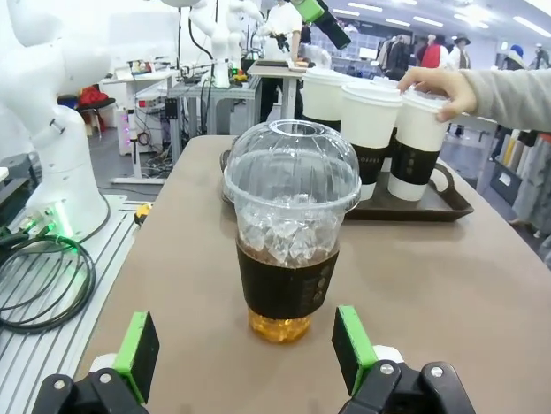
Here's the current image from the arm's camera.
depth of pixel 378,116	39.8 centimetres.
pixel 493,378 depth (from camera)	21.7 centimetres.
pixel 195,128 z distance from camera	234.8 centimetres.
